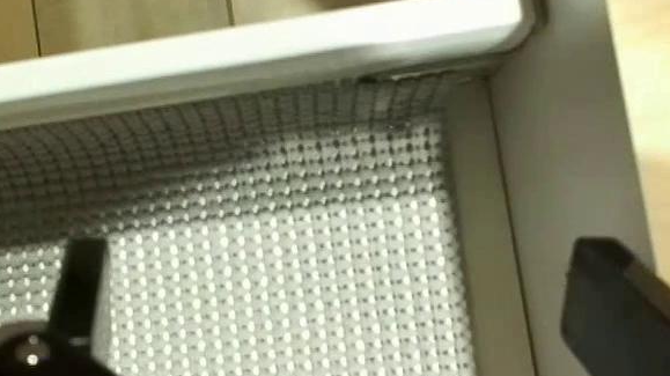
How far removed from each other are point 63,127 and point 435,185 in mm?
113

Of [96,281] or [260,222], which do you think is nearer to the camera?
[96,281]

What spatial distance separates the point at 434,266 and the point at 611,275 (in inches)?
4.40

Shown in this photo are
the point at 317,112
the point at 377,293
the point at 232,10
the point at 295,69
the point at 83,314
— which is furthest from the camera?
the point at 232,10

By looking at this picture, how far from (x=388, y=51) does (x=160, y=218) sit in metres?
0.095

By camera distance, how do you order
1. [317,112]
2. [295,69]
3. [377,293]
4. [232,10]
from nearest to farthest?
[295,69], [317,112], [377,293], [232,10]

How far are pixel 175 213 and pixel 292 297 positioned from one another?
0.147ft

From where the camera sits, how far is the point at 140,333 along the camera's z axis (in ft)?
0.852

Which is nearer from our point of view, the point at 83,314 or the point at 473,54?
the point at 83,314

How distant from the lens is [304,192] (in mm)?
264

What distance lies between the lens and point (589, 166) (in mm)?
189

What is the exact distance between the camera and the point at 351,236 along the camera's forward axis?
265mm

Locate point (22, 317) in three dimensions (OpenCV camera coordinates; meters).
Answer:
(-0.098, 0.041, 0.256)

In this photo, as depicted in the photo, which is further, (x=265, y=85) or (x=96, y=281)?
(x=265, y=85)

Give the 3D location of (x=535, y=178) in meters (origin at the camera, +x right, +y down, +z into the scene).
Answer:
(0.049, -0.002, 0.225)

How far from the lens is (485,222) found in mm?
259

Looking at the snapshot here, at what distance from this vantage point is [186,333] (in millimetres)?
261

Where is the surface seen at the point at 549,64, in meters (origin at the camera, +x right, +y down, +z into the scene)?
(0.047, -0.028, 0.203)

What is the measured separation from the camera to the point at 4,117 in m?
0.206

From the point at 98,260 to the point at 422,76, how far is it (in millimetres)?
117

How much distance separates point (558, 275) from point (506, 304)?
0.038 m

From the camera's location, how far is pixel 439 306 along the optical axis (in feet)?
0.871

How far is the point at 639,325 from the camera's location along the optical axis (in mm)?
147
